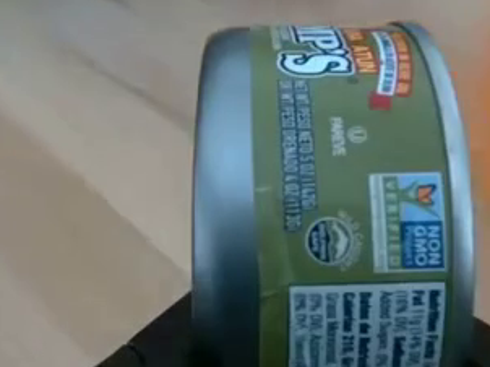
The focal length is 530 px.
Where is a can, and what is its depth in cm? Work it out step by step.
Location: (335, 205)
Opposite edges: (193, 243), (472, 243)
Apparent size = 472 − 193 = 279 px
True size ≈ 3.7 cm
Distance = focal length × true size ÷ apparent size = 530 × 3.7 ÷ 279 = 7.0 cm
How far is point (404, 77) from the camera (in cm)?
7.6
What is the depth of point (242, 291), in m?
0.07
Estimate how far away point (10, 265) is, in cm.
21.4
